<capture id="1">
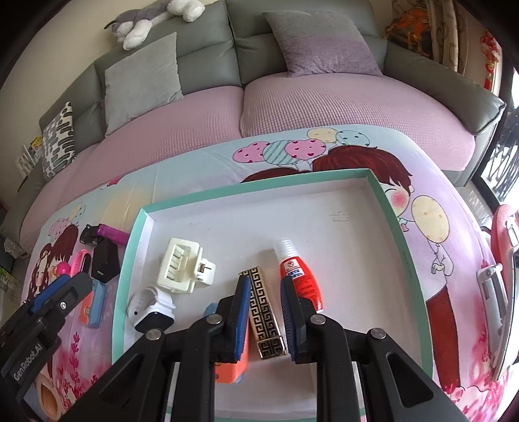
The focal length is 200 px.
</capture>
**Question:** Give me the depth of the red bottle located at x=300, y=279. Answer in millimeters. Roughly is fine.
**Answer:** Close to 158 mm.

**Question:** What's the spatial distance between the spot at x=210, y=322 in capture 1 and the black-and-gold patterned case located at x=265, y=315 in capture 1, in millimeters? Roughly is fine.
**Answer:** About 83 mm.

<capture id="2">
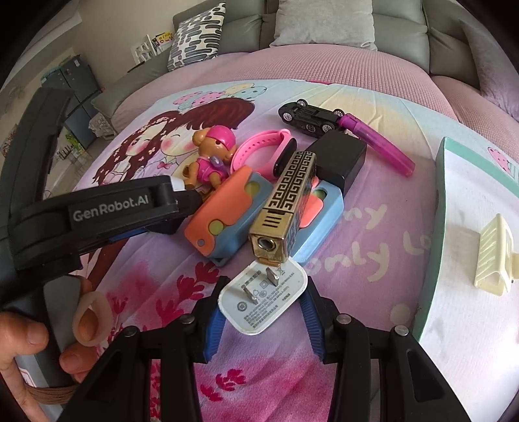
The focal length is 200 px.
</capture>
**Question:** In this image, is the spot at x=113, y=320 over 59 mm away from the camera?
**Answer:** yes

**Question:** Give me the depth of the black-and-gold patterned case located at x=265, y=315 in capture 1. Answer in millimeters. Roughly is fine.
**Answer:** I'd estimate 151 mm.

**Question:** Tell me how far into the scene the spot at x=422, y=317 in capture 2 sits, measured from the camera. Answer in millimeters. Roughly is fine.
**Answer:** Roughly 73 mm from the viewpoint.

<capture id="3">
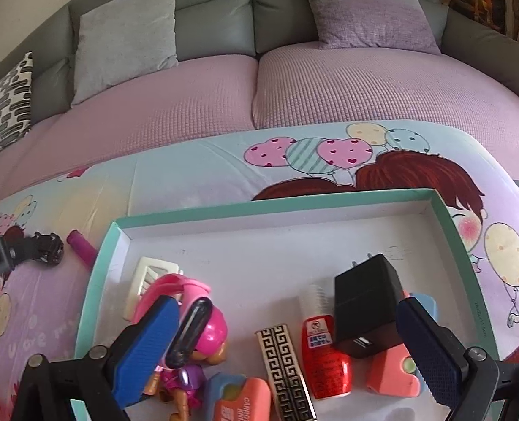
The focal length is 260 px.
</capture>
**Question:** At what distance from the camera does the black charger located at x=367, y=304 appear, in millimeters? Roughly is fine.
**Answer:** Looks like 126 mm.

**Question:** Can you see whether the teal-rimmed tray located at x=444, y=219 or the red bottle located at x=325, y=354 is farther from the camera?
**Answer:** Looks like the teal-rimmed tray.

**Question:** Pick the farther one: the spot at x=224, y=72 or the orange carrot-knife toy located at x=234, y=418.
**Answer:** Farther: the spot at x=224, y=72

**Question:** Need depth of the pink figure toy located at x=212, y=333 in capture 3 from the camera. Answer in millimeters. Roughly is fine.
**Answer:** 138 mm or so.

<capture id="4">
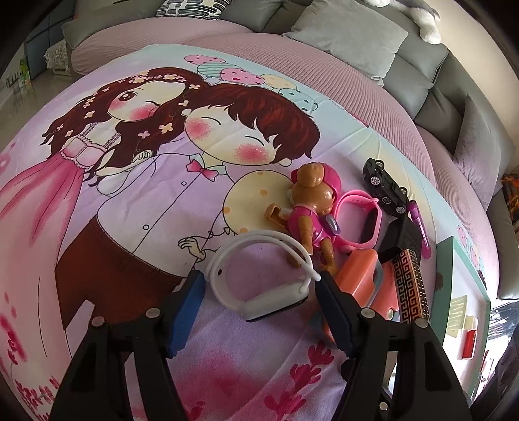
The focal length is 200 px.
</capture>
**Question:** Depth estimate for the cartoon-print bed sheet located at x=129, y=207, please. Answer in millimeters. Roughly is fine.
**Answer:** Depth: 119 mm.

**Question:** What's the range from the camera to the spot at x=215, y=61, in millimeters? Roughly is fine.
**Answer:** The spot at x=215, y=61 sits about 231 mm away.

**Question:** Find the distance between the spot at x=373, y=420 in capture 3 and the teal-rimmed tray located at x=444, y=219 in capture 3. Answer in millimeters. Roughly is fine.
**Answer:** Best guess: 159 mm.

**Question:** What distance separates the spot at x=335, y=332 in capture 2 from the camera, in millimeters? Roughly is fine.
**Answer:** 70 mm, roughly.

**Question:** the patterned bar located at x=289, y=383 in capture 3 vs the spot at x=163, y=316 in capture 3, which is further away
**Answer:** That would be the patterned bar located at x=289, y=383 in capture 3.

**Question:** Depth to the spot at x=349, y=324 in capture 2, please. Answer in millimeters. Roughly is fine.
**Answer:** Close to 70 mm.

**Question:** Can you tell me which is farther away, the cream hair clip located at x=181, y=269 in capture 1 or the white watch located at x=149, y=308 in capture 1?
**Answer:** The cream hair clip, by depth.

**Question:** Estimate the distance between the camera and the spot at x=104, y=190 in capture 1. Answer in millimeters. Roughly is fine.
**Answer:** It's roughly 347 mm from the lens.

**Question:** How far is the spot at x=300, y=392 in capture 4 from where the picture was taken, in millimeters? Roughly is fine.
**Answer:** It's 97 mm away.

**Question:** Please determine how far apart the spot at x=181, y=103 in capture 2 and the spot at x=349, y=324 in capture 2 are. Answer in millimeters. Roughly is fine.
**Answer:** Estimated: 440 mm.

